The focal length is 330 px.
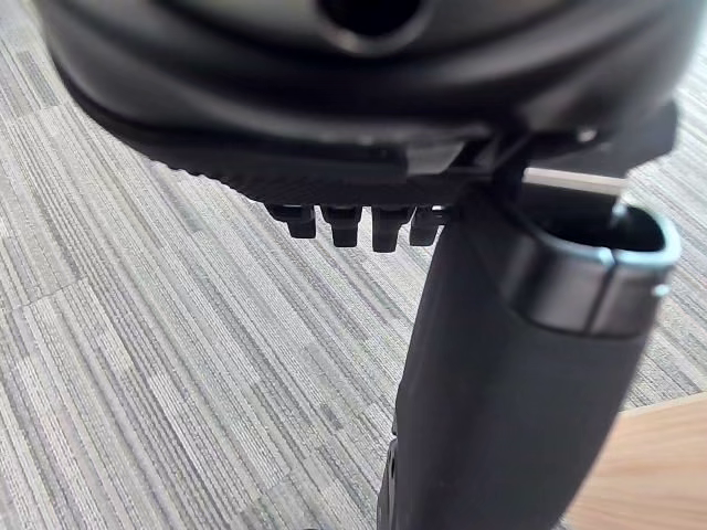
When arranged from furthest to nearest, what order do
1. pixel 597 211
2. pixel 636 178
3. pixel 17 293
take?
pixel 636 178, pixel 17 293, pixel 597 211

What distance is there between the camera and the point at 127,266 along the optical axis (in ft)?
1.96

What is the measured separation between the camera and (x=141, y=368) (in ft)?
1.72

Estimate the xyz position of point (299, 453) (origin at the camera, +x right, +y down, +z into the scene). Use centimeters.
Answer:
(-10.4, 26.3, 50.7)

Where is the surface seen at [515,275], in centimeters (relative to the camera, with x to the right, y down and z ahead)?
(2.0, -0.1, 4.6)

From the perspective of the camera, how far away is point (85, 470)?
17.90 inches

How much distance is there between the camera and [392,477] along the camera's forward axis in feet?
0.27

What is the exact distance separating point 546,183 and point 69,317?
72.0 centimetres

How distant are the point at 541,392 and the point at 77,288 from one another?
2.411ft

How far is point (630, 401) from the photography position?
62.8 centimetres

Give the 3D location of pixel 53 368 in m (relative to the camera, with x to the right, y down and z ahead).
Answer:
(-0.485, 0.133, 0.505)

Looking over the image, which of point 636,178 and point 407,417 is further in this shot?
point 636,178

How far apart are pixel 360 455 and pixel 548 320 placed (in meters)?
0.55

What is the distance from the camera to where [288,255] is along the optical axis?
65.6 centimetres

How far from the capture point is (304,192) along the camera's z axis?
6.9cm

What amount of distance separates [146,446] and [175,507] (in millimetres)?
95

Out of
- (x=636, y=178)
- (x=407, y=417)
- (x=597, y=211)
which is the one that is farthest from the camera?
(x=636, y=178)

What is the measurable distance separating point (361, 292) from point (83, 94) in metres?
0.60

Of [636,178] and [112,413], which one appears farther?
[636,178]

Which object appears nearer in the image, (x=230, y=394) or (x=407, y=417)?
(x=407, y=417)

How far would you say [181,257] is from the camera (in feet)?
2.03

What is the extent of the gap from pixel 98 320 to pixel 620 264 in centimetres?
70.0

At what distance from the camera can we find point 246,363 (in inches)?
21.77
